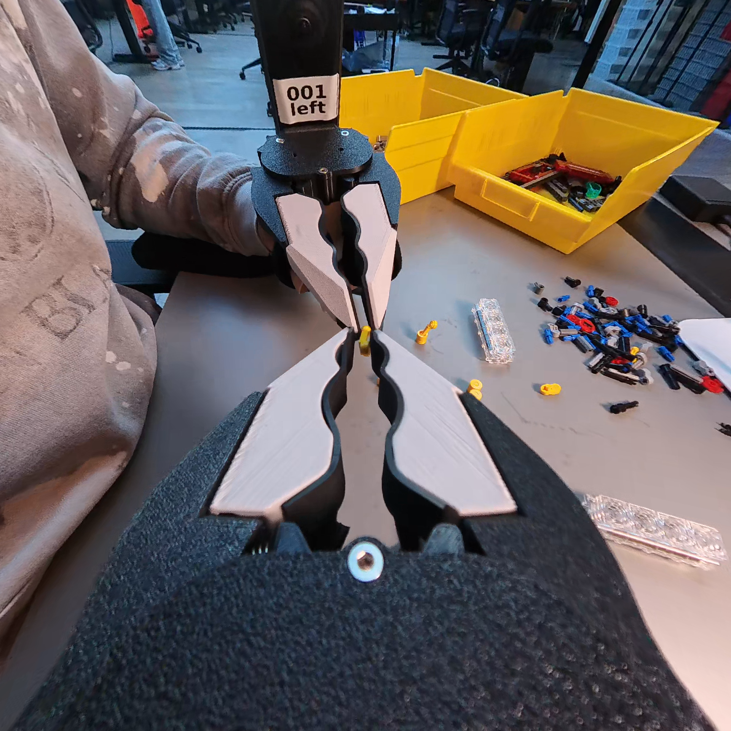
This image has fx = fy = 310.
- Which is the more distant of the spot at column 125, row 67 and the spot at column 475, row 585? Format: JSON
- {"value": "spot at column 125, row 67"}
- Which is the more distant of the spot at column 717, row 102 and the spot at column 438, row 82? Format: JSON
- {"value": "spot at column 717, row 102"}
- Which is the more distant of the spot at column 48, row 13 and the spot at column 53, row 302? Format: JSON
- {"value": "spot at column 48, row 13"}
- Tell me how far into the scene the spot at column 433, row 651 sits, measured from the camera. [centimetres] Format: JSON
- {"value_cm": 4.2}
- what is distance between the spot at column 717, row 102 and the spot at column 125, row 67
[centimetres] Format: JSON
- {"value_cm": 644.5}
